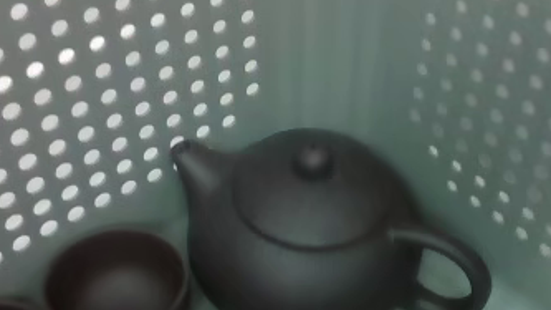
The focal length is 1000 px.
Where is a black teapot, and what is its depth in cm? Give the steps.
Position in the image: (316, 254)
Opposite edges: (188, 253), (420, 214)
Span in the image = √((420 - 188)² + (253 - 214)²) = 235 px
Physical span ≈ 8.2 cm
Depth = focal length · physical span / span in the image = 1000 · 8.2 / 235 = 34.9 cm
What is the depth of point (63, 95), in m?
0.310
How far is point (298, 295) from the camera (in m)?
0.328
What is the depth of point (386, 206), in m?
0.337
